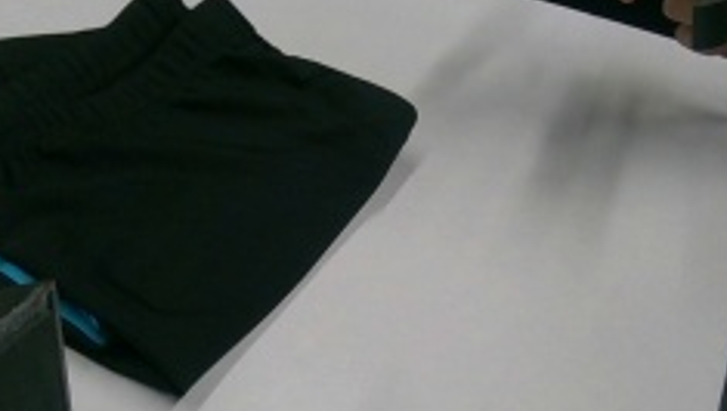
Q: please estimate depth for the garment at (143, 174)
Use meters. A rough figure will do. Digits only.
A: 0.29
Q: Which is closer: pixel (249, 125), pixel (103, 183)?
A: pixel (103, 183)
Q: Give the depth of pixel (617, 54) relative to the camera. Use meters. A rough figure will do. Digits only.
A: 0.52
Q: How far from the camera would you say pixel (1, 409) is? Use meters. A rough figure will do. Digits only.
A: 0.07
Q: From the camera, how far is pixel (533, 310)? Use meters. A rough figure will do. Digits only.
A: 0.29
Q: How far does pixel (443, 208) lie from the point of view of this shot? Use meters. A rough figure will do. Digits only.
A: 0.33
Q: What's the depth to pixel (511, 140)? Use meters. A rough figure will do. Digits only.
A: 0.40
